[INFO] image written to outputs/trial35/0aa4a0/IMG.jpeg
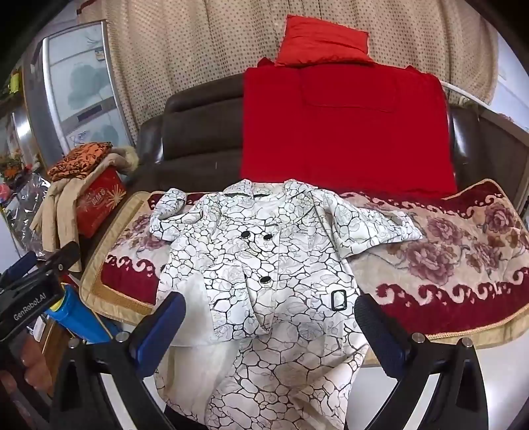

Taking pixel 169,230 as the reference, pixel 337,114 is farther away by 15 cm.
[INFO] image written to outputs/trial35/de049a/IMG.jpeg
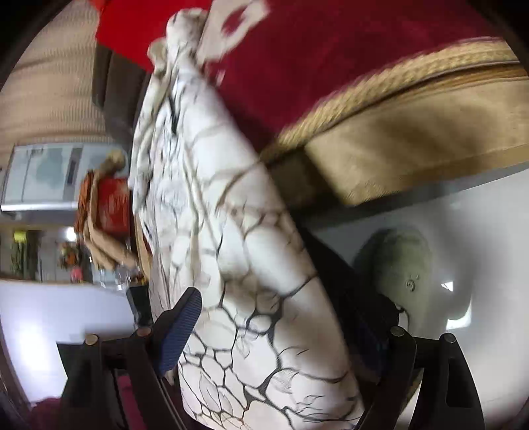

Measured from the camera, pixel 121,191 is 78 cm away.
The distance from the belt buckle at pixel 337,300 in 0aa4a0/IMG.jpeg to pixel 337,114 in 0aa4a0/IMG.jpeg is 67 cm.
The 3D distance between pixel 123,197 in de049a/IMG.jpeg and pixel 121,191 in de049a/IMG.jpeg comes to 3 cm.
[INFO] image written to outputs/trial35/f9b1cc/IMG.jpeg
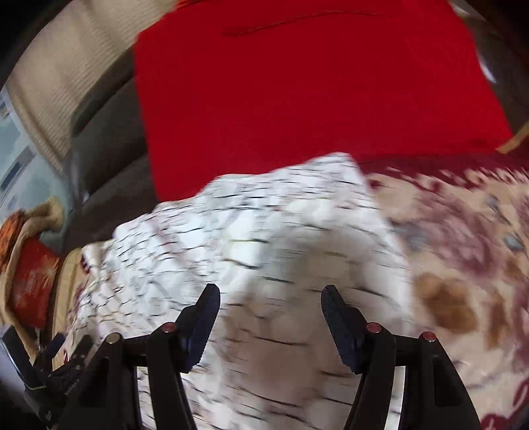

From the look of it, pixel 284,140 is 32 cm from the camera.
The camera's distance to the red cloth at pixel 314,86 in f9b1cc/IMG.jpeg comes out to 27 cm.
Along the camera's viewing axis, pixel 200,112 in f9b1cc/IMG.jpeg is 32 cm out.
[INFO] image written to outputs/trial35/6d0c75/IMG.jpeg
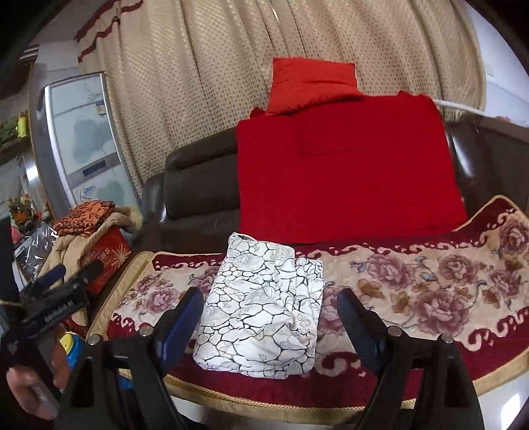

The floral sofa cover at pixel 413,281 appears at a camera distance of 40 cm.
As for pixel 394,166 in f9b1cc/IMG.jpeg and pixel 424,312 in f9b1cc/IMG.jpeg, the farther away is pixel 394,166 in f9b1cc/IMG.jpeg.
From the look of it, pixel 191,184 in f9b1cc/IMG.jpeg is 37 cm from the camera.
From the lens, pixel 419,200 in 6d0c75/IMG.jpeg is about 52 cm away.
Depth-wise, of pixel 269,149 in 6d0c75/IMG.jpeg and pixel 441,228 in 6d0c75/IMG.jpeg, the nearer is pixel 441,228 in 6d0c75/IMG.jpeg.
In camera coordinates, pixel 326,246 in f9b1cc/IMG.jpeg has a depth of 18 cm.
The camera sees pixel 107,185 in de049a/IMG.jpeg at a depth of 73 cm.
